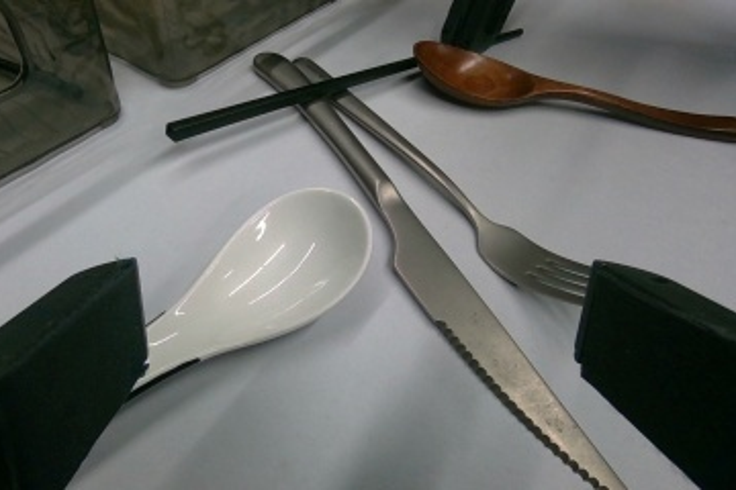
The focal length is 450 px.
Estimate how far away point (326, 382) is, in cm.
13.1
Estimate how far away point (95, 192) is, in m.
0.166
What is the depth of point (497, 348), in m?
0.141
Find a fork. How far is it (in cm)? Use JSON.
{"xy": [538, 270], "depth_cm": 16.1}
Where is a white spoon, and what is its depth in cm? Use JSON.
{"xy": [289, 264], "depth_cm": 14.0}
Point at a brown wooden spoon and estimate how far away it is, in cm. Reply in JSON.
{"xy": [473, 76], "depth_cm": 21.9}
